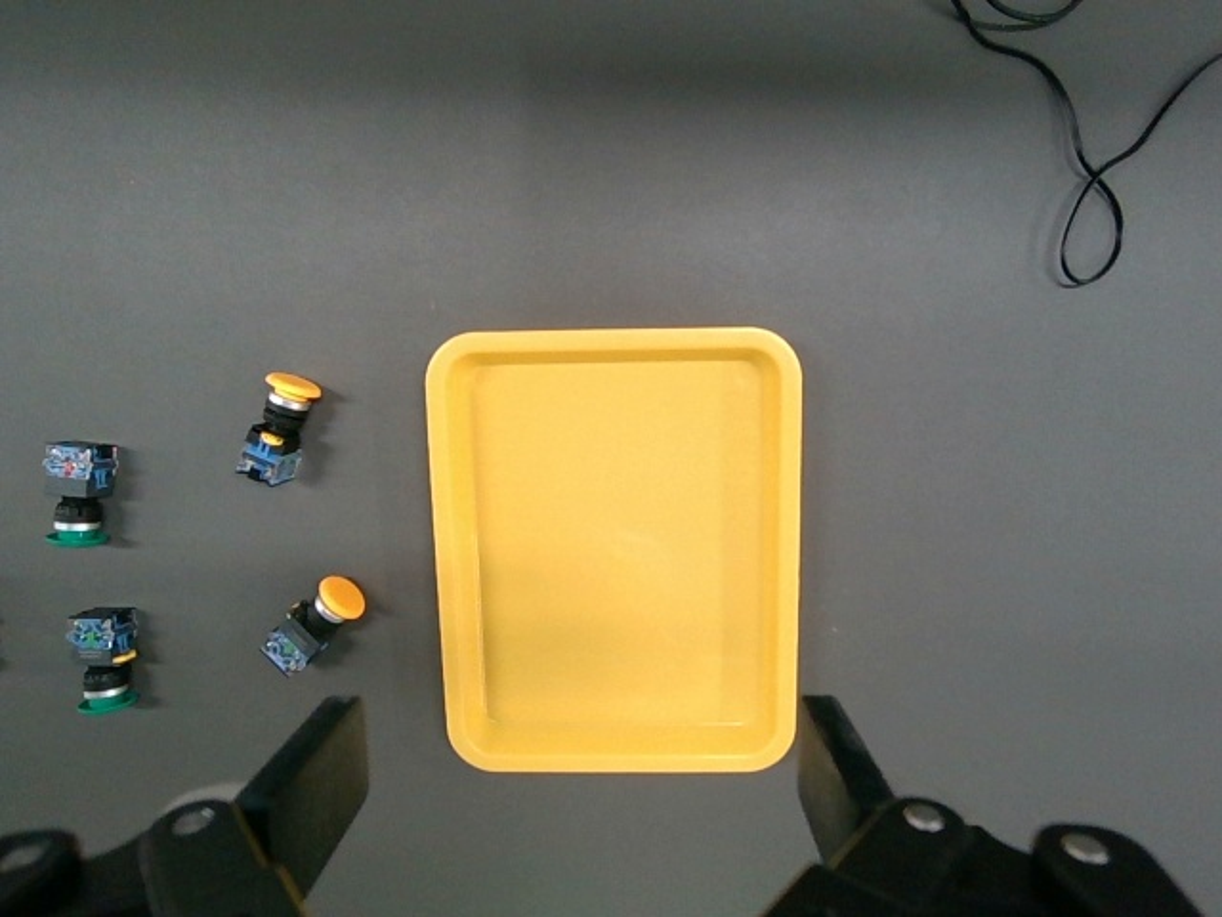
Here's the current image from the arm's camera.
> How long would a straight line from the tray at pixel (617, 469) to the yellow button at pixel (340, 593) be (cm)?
Roughly 23.2 centimeters.
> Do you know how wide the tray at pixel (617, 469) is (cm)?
Roughly 26.4 centimeters.
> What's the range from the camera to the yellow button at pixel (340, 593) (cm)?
Roughly 56.3 centimeters.
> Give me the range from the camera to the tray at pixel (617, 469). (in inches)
Roughly 21.8 inches.
